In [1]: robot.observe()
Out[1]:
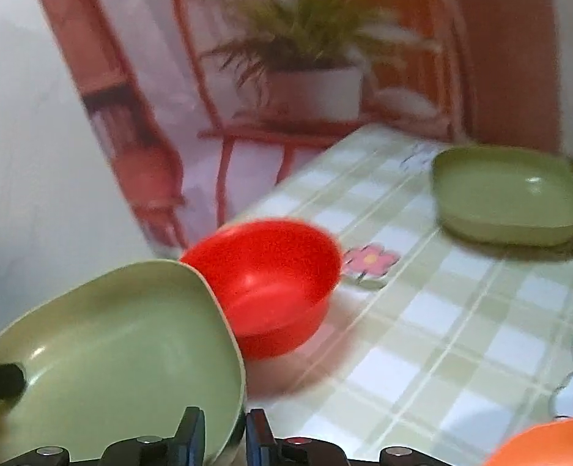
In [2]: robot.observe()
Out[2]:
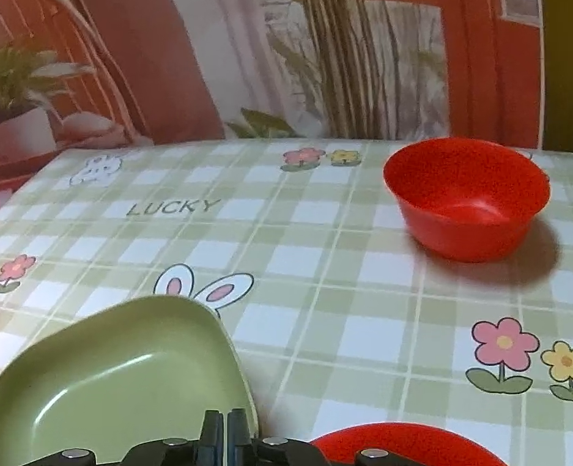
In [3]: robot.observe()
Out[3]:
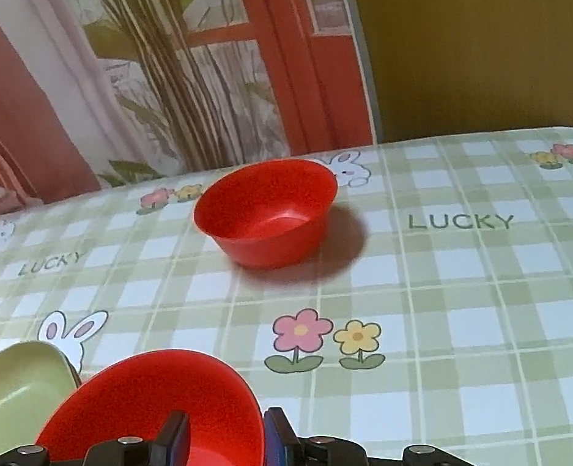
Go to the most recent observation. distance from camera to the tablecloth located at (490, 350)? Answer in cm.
The camera sees the tablecloth located at (490, 350) at a depth of 26.8 cm.
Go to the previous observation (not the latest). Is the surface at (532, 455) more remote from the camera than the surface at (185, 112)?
No
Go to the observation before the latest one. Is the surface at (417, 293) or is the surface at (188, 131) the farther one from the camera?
From the camera's viewpoint, the farther of the surface at (417, 293) and the surface at (188, 131) is the surface at (188, 131).
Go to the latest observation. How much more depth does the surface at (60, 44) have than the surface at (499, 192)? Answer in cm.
The surface at (60, 44) is more remote from the camera than the surface at (499, 192) by 8.6 cm.
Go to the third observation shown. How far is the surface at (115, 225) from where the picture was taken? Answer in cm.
Along the camera's viewing axis, the surface at (115, 225) is 49.5 cm out.
